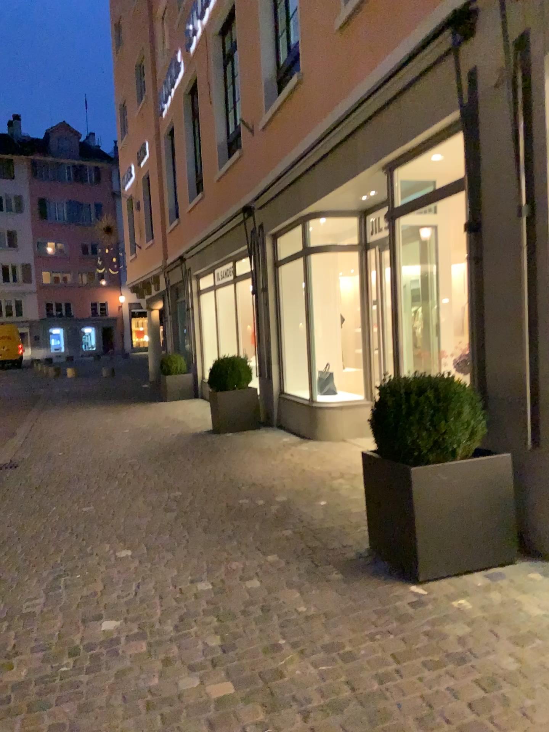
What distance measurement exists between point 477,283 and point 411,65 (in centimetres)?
178

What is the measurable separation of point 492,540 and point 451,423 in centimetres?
66

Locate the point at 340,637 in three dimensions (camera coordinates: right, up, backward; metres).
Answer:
(0.29, -1.20, -2.60)

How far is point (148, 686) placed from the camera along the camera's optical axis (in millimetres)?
2324

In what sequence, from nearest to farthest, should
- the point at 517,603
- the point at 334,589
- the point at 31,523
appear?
the point at 517,603 < the point at 334,589 < the point at 31,523

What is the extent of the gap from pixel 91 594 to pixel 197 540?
2.81 feet

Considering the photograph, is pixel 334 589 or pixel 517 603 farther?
pixel 334 589

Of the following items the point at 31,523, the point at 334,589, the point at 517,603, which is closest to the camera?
the point at 517,603

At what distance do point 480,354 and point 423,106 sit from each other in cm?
181

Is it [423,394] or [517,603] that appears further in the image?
[423,394]

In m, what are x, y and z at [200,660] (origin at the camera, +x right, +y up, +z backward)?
(-0.30, -1.25, -2.50)

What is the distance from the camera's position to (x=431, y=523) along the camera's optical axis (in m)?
3.10

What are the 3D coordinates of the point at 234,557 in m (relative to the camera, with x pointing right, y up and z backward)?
(-0.23, -1.19, -3.62)

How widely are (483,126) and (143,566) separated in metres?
3.26

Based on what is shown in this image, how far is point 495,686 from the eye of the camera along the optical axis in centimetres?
216

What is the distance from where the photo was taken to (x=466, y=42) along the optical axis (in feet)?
12.1

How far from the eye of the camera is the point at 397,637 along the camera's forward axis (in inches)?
100

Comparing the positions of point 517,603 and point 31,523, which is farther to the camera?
point 31,523

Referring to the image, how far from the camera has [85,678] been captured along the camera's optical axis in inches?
96.1

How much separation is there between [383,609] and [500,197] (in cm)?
229

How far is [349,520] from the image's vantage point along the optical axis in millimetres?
4086

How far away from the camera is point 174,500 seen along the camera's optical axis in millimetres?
4949

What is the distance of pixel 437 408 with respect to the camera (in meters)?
3.21
